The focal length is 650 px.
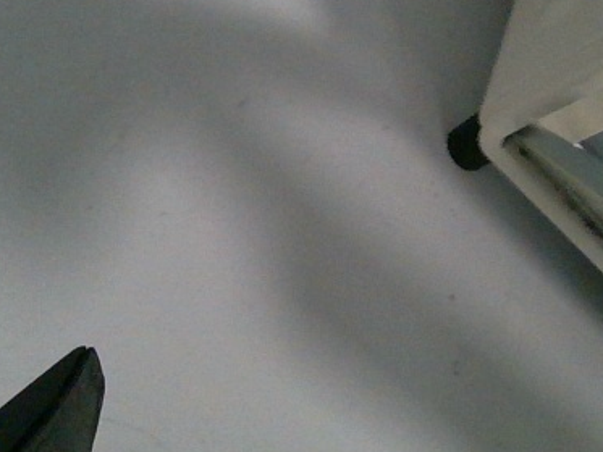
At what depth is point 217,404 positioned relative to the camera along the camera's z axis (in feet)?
0.489

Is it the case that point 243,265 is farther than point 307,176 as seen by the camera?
No

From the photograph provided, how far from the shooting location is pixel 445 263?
0.718 feet

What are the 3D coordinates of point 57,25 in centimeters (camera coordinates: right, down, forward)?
(-6.1, -5.0, 15.8)

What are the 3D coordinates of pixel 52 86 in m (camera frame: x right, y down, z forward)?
(-0.059, -0.033, 0.152)

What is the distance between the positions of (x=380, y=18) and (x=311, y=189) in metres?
0.095

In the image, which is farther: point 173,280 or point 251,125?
point 251,125

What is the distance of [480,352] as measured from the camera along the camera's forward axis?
8.37 inches

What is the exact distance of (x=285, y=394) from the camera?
0.528 feet

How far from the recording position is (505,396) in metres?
0.212

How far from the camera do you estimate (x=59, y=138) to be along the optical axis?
0.485 feet

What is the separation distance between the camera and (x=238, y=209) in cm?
17.3

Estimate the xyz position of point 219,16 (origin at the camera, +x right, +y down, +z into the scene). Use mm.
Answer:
(-25, -64, 195)

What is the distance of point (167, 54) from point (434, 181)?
0.106m

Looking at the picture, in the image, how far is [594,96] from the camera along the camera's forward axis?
17.3cm

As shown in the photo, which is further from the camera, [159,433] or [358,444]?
[358,444]

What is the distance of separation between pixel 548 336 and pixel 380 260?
3.33 inches

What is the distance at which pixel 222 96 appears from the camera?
185 millimetres

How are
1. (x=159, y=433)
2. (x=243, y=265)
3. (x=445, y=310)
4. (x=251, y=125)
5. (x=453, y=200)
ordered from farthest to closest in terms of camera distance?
1. (x=453, y=200)
2. (x=445, y=310)
3. (x=251, y=125)
4. (x=243, y=265)
5. (x=159, y=433)

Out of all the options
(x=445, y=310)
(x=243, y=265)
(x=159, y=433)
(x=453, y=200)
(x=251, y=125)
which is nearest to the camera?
(x=159, y=433)

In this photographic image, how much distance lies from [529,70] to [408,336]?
0.290 ft

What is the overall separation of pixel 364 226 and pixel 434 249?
31 mm
